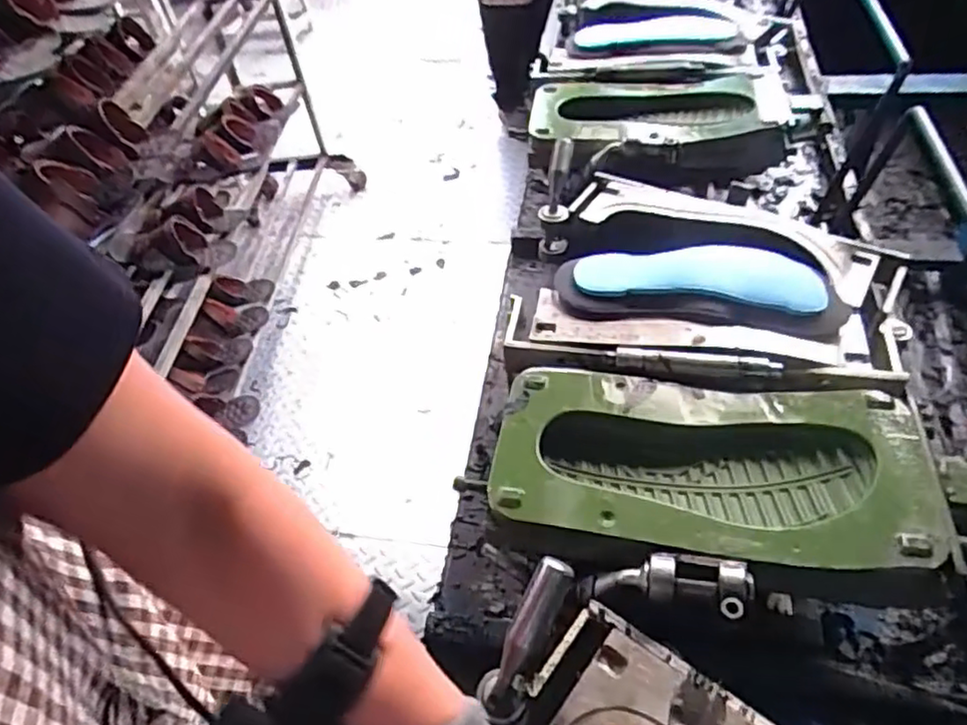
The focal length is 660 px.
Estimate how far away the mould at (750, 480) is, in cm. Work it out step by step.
Endpoints: (490, 463), (946, 500)
Actual span: about 38.7 cm
Span in the image = sqrt((946 - 490)^2 + (500 - 463)^2) = 457 px
Depth = focal length * actual span / span in the image = 660 * 38.7 / 457 = 55.9 cm
